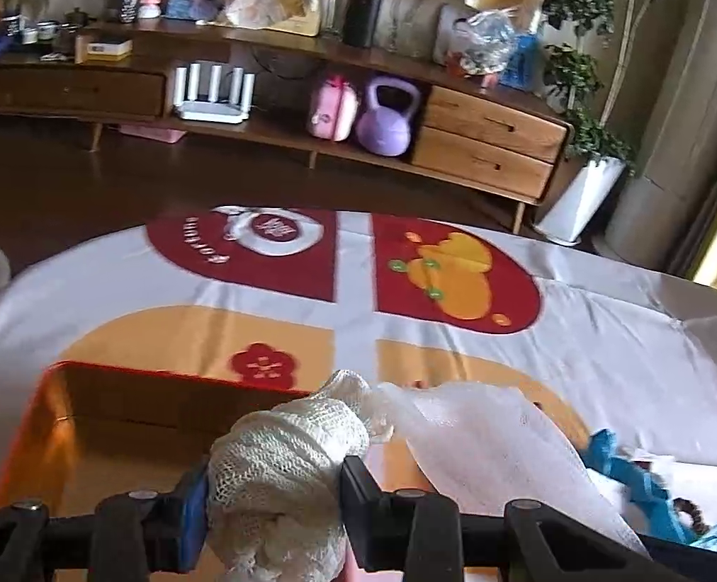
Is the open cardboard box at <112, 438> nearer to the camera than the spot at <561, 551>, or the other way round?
Should be the spot at <561, 551>.
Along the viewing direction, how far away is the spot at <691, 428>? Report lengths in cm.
Somewhere near 50.4 centimetres.
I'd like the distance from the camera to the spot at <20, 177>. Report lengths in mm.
Roughly 1481 millimetres.
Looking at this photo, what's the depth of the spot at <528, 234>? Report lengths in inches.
Roughly 77.0 inches from the viewpoint.
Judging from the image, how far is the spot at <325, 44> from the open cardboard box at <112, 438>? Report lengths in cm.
They're about 168.5 centimetres apart.
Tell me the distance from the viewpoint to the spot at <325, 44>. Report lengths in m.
Depth: 1.703 metres.
